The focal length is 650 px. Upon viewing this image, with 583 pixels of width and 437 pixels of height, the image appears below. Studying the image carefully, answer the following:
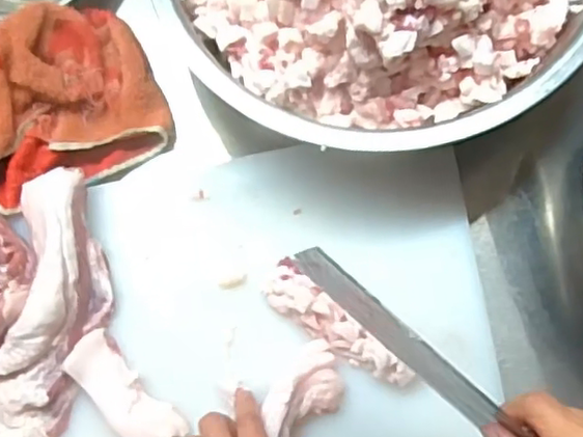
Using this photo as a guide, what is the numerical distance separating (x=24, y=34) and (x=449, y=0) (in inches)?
12.97

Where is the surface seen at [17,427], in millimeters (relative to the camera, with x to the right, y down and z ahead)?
(-220, 167, 496)

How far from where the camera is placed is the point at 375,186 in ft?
1.793

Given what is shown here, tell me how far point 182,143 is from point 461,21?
0.793 ft

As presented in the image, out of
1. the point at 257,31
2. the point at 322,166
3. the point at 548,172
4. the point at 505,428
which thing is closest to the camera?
the point at 505,428

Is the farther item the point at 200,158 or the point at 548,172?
the point at 548,172

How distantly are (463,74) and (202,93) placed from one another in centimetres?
21.5

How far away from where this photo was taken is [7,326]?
1.646ft

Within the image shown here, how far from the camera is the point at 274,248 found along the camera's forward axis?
544 mm

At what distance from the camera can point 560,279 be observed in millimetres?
623

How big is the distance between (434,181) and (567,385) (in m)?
0.246

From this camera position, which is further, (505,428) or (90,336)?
(90,336)

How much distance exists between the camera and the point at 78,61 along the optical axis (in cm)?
54.9

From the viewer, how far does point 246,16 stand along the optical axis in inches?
19.71

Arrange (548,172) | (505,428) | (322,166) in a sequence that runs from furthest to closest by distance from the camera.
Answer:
(548,172)
(322,166)
(505,428)

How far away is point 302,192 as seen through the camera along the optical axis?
0.547 meters

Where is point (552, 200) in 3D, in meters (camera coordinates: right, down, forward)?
(0.240, -0.014, 0.628)

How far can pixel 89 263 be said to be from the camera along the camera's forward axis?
529mm

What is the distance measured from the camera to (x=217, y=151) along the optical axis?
56.4 cm

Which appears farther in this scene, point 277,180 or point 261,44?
point 277,180

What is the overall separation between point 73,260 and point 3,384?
115mm

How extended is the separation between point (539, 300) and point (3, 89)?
0.515 metres

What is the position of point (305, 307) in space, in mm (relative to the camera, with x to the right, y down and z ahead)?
(11, 73, 522)
